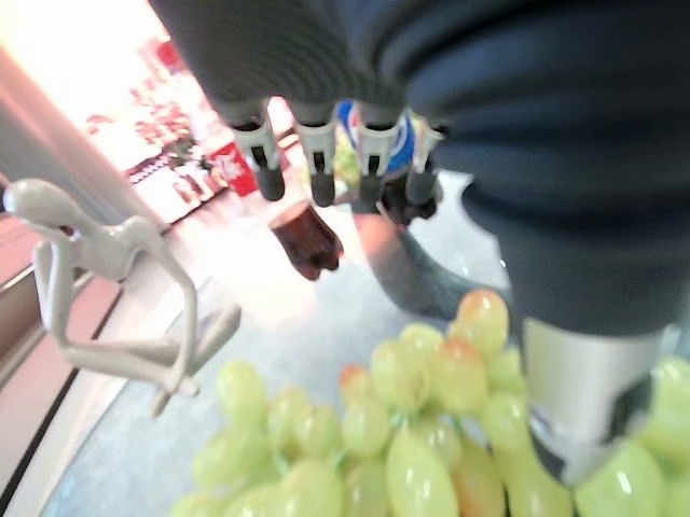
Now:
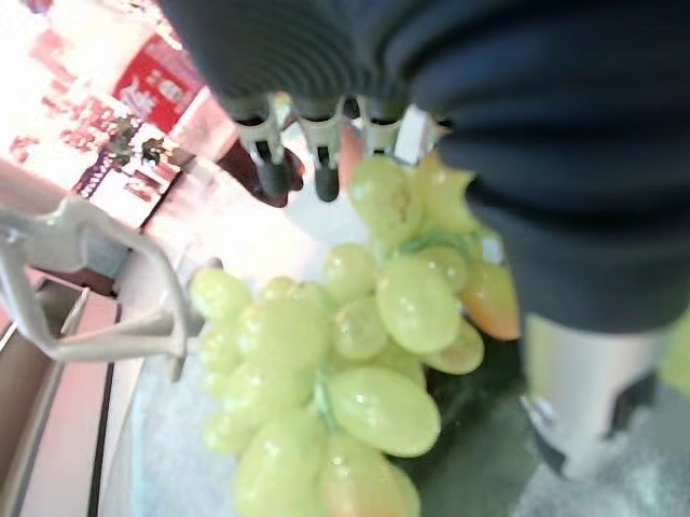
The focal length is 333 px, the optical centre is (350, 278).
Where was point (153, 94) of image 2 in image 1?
[244, 167]
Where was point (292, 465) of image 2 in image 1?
out of view
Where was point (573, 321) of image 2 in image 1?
on the gripper
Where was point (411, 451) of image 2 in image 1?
out of view
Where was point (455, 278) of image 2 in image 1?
[456, 452]
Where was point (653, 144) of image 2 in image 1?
on the gripper
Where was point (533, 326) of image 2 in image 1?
on the gripper
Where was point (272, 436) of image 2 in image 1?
out of view
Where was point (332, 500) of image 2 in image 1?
out of view
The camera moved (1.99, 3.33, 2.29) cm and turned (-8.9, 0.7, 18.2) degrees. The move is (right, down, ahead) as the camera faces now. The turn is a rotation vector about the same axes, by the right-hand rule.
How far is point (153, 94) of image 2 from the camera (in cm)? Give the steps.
Match in image 1: (244, 167)
Lens distortion: small
With the camera's turn undone = (244, 167) rotated by (8.9, -0.7, -18.2) degrees = (193, 149)
Disparity in y = 149 - 94 = 55 px
Pixels from centre = 149 - 278 = -129 px
Depth = (focal length · move down - pixels from centre · move ahead) / disparity = (333 · 3.33 - (-129) · 2.29) / 55 = (1108.89 - (-295.41)) / 55 = 1404.3 / 55 = 25.5 cm
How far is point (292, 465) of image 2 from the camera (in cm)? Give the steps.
Match in image 1: out of view, so can't triangulate
Depth ≈ 9.9 cm
